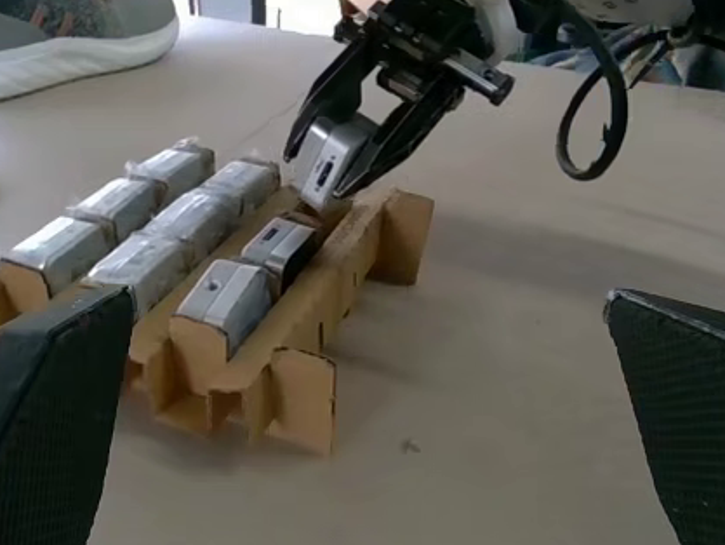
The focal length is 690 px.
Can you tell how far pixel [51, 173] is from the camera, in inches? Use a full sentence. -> The camera sees pixel [51, 173] at a depth of 17.7 in.
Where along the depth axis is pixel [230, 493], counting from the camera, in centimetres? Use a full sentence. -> The distance from the camera to pixel [230, 493] is 24.9 cm.
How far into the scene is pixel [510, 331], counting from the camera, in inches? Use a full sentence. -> From the viewpoint of this photo, pixel [510, 331] is 13.4 in away.
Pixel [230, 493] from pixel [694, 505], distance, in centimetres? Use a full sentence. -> The distance from pixel [230, 493] to pixel [694, 505] is 19.4 cm.
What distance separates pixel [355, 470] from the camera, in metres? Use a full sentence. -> From the viewpoint of this photo, pixel [355, 470] is 0.263 m away.
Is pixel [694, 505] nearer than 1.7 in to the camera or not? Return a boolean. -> false
